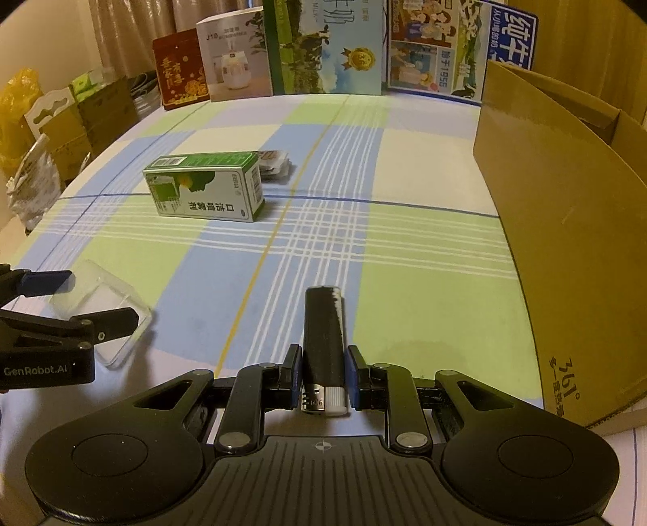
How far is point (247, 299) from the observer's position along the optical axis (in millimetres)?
209

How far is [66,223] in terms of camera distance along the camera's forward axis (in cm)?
29.9

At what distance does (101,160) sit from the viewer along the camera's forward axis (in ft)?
1.345

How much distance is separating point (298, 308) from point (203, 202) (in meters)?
0.142

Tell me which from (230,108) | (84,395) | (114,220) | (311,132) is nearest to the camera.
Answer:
(84,395)

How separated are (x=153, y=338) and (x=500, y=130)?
34.7cm

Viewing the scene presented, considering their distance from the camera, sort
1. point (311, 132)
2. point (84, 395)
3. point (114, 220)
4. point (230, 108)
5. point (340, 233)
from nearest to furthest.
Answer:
1. point (84, 395)
2. point (340, 233)
3. point (114, 220)
4. point (311, 132)
5. point (230, 108)

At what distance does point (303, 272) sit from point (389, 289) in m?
0.063

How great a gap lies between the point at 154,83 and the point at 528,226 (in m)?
1.636

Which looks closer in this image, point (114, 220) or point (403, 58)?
point (114, 220)

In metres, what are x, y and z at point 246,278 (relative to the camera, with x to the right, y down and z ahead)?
(-0.056, -0.001, 0.221)

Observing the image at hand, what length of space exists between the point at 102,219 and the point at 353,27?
18.90 inches

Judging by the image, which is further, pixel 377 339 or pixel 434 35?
pixel 434 35

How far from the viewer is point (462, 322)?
7.32 inches

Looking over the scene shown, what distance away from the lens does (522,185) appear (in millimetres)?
194

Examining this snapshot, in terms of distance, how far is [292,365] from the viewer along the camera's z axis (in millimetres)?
111

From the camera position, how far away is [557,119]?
0.415 ft

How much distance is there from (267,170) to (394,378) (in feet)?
0.826

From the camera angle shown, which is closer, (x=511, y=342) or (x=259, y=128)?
(x=511, y=342)

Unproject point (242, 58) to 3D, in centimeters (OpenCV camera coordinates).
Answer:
(-14.6, -40.9, 43.8)

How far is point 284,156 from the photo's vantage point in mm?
297

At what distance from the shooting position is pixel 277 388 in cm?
9.3

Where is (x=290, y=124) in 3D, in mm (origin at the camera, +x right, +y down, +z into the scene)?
(-45, -224, 396)
